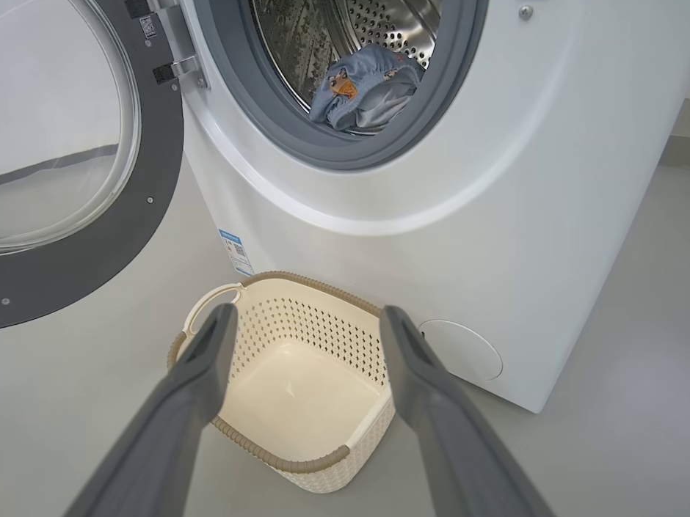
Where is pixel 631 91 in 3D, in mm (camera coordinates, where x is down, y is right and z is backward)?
(-97, 165, -221)

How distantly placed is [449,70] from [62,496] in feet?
2.170

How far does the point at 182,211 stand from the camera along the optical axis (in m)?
0.988

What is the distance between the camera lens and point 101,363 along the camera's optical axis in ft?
1.949

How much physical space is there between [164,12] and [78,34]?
103 millimetres

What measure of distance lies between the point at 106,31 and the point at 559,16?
0.431 meters

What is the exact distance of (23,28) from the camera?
12.31 inches

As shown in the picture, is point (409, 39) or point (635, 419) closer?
point (635, 419)

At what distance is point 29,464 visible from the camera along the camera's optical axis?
455mm

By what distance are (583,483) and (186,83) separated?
664 millimetres

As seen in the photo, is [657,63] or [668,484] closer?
[657,63]

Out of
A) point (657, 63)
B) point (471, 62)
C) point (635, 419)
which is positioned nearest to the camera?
point (657, 63)

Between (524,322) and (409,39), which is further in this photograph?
(409,39)

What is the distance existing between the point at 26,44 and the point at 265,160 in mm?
288

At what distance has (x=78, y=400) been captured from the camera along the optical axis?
0.535m

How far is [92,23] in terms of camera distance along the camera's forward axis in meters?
0.347

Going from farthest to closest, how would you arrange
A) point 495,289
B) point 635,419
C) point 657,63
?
point 635,419 > point 495,289 > point 657,63

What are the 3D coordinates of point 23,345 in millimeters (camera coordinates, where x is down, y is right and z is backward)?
(180, -659, -645)

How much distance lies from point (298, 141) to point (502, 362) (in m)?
0.345

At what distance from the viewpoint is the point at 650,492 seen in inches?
15.50

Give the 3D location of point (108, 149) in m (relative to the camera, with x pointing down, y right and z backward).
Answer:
(-0.137, -0.297, -0.411)

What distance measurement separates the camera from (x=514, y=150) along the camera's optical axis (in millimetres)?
285

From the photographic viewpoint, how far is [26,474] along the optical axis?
1.456 feet
